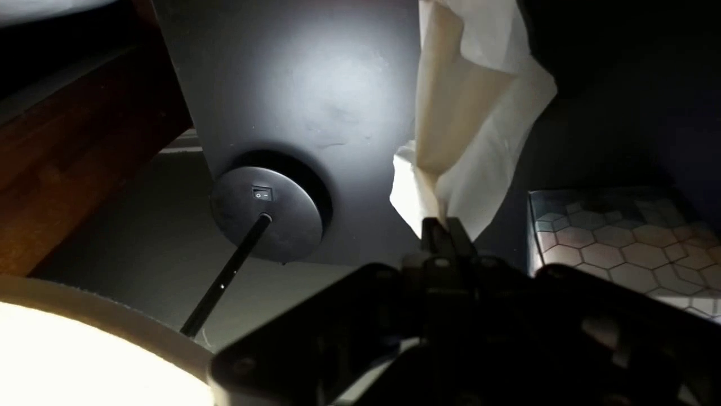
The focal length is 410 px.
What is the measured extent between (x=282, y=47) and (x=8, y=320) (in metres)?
0.26

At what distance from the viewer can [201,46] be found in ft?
1.17

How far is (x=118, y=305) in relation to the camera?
0.573 feet

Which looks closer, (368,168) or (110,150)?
(368,168)

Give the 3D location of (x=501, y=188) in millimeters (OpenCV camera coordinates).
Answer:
(61, -8, 182)

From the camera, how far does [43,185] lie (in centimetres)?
39.4

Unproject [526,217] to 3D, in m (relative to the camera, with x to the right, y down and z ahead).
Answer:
(0.151, 0.011, 0.382)

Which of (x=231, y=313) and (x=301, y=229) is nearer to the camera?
(x=301, y=229)

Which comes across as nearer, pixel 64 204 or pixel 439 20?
pixel 439 20

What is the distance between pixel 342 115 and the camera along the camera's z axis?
365 millimetres

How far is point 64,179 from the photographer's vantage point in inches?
16.32

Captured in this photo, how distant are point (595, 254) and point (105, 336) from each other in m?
0.28

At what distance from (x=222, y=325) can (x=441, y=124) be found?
1.702ft

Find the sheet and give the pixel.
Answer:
(479,113)

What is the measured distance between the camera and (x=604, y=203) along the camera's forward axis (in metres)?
0.33

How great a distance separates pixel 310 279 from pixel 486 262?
0.50 meters

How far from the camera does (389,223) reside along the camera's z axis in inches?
16.57

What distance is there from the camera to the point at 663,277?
0.831 feet
